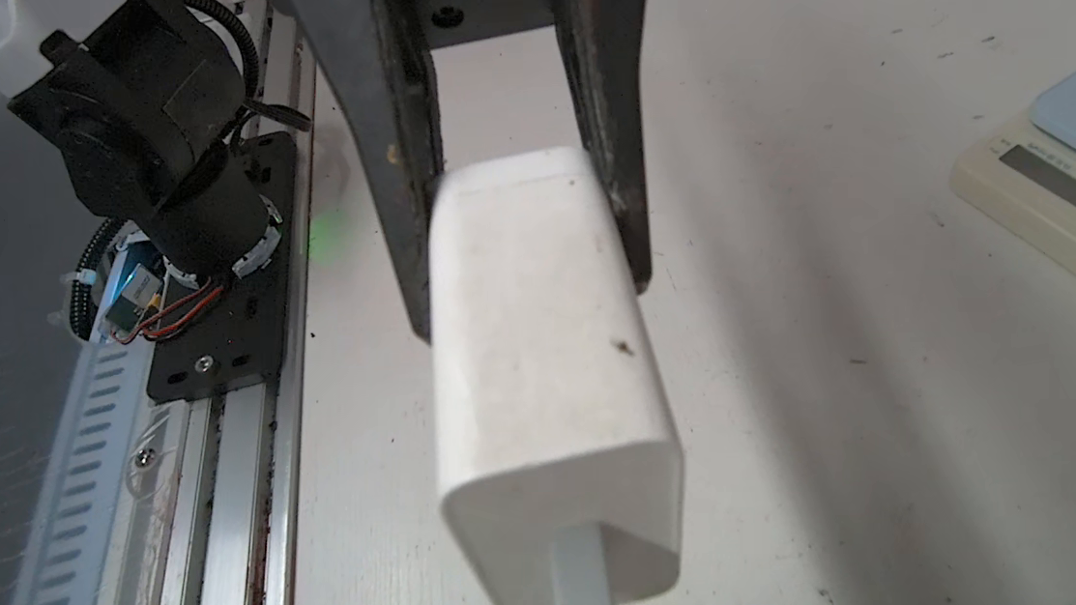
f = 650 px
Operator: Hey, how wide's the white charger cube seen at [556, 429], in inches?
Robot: approx. 1.1 inches
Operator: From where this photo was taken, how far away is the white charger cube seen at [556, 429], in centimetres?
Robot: approx. 7.9 centimetres
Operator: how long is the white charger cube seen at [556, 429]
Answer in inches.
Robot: approx. 2.2 inches
